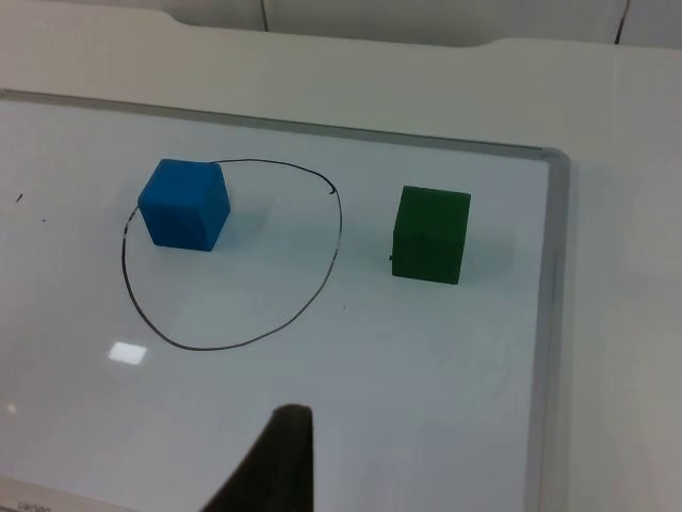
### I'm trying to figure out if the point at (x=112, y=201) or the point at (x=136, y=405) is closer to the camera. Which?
The point at (x=136, y=405), by the look of it.

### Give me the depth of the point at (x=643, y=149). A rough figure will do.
It's about 566 mm away.

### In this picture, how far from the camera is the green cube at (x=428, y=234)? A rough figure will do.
About 445 mm.

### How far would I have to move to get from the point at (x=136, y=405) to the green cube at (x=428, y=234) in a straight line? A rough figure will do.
Looks like 225 mm.

